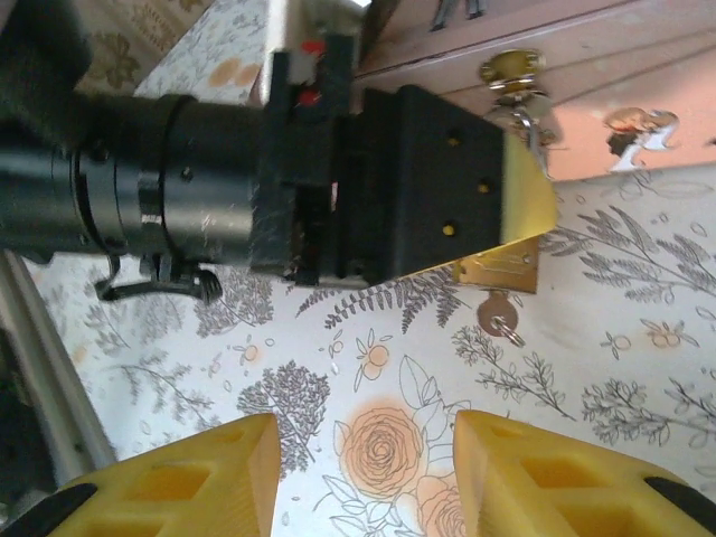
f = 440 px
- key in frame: Yep
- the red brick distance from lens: Red brick not visible
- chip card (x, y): Not in the image
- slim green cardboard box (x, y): Not in the image
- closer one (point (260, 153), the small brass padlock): Point (260, 153)
